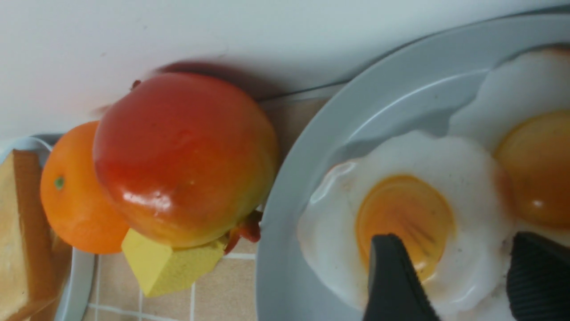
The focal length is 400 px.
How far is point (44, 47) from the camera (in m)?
0.160
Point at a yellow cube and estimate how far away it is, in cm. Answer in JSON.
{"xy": [169, 268], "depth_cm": 20.1}
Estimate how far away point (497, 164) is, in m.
0.141
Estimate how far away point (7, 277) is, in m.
0.297
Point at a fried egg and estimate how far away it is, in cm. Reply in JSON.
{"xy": [422, 191], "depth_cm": 14.6}
